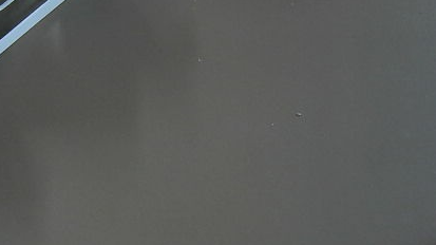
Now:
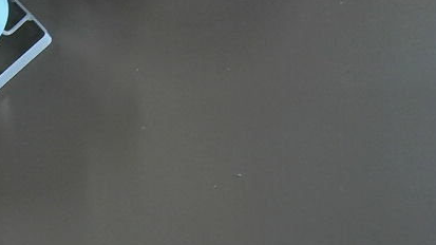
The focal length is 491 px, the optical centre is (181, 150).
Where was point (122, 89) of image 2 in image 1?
[178, 18]
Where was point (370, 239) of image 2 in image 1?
[434, 187]
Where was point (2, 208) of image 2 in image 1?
[49, 135]
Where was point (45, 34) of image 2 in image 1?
out of view
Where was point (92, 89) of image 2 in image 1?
[146, 17]
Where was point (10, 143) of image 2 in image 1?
[59, 69]
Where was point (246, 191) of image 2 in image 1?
[305, 131]
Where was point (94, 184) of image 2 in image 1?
[145, 115]
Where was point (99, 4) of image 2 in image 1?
out of view
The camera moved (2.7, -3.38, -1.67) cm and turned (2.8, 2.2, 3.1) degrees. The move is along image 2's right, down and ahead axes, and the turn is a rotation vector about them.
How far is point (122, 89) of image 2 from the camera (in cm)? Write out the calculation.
Match in image 1: (178, 18)
Lens distortion: small
With the camera's turn undone = (178, 18) rotated by (-2.8, -2.2, -3.1) degrees = (153, 44)
Parallax in y = 44 - 89 = -45 px
Pixels from centre = 44 - 150 = -106 px
Depth = (focal length × move down - pixels from centre × move ahead) / parallax = (491 × (-3.38) - (-106) × (-1.67)) / (-45) = (-1659.58 - 177.02) / (-45) = -1836.6 / (-45) = 40.8 cm
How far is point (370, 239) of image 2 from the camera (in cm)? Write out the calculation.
Match in image 1: (434, 187)
Lens distortion: small
With the camera's turn undone = (434, 187) rotated by (-2.8, -2.2, -3.1) degrees = (414, 197)
Parallax in x = 414 - 370 = 44 px
Pixels from centre = 414 - 181 = 233 px
Depth = (focal length × move right - pixels from centre × move ahead) / parallax = (491 × 2.7 - 233 × (-1.67)) / 44 = (1325.7 - (-389.11)) / 44 = 1714.81 / 44 = 39.0 cm
